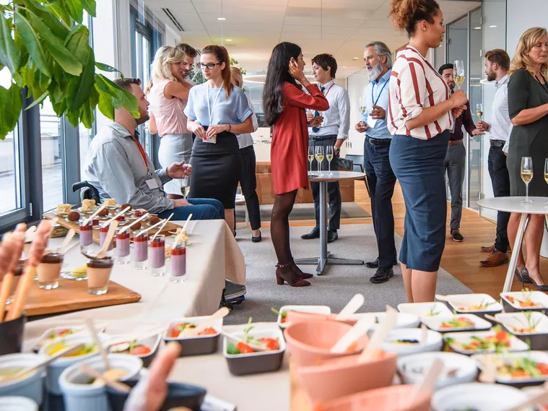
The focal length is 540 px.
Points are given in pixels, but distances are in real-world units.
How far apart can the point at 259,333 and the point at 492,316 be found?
19.8 inches

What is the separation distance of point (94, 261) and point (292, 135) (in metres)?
2.23

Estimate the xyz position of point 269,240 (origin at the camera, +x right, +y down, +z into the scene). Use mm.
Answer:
(-11, 320, 5264)

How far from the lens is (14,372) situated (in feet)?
2.91

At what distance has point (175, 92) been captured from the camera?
3908 millimetres

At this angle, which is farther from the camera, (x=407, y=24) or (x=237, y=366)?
(x=407, y=24)

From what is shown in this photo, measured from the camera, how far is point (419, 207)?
2389 millimetres

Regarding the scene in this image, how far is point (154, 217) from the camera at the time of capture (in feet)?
7.54

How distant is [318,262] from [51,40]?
3.04 meters

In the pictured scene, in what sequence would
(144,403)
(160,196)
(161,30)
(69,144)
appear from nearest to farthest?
(144,403), (160,196), (69,144), (161,30)

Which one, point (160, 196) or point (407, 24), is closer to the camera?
point (407, 24)

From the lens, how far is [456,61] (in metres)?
6.56

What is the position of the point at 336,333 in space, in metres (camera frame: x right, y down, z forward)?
(0.11, 0.22, 0.95)

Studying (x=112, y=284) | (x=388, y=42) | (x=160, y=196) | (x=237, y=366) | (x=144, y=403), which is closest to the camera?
(x=144, y=403)

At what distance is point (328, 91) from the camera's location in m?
5.05

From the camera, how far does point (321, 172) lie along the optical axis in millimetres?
4054

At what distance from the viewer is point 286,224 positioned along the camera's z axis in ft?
12.5

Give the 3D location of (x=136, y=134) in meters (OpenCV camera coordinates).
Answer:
(-0.73, -0.40, 3.08)

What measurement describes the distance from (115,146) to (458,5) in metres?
4.88

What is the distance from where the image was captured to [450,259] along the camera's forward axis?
4372 millimetres

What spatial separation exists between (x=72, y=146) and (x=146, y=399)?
490 cm

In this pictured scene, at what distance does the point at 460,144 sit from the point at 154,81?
10.4ft

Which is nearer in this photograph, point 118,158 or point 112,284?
point 112,284
